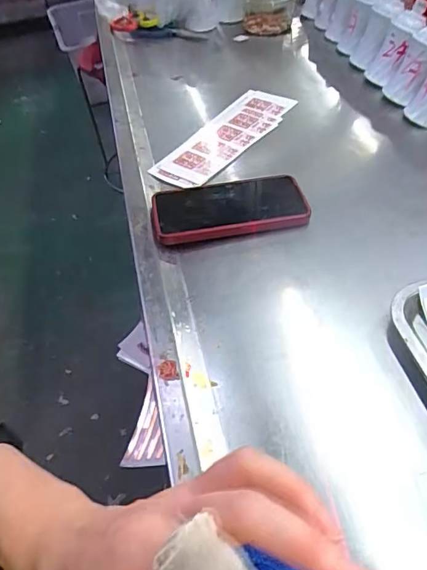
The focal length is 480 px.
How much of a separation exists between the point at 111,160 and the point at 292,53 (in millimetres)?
1049

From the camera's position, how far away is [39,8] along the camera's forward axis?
2.332 meters

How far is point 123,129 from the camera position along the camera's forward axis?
0.688 m

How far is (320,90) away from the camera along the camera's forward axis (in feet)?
3.575

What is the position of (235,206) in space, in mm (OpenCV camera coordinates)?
(25, -87, 530)

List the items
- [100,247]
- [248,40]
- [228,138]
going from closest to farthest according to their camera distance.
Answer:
[228,138] < [248,40] < [100,247]

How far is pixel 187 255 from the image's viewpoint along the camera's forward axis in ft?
1.670

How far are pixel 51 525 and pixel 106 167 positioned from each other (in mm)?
1707

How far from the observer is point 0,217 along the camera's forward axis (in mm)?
1739

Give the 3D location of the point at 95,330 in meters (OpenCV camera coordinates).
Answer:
(-0.326, 0.125, 1.348)

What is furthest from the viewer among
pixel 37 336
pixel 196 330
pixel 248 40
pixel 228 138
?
pixel 37 336

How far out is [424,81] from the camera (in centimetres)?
66.1

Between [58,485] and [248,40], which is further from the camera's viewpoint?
[248,40]

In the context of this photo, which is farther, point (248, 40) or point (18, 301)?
point (18, 301)

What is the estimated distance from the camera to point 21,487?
276 millimetres

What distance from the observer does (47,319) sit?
1.397 m

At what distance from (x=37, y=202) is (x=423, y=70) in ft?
4.770

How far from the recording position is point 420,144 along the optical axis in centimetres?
66.2

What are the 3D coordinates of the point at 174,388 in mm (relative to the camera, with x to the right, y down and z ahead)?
(-32, 84, 396)

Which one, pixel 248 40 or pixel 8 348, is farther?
pixel 8 348

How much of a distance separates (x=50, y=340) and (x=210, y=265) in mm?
964

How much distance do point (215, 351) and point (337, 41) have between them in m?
0.739

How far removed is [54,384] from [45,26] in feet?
6.217
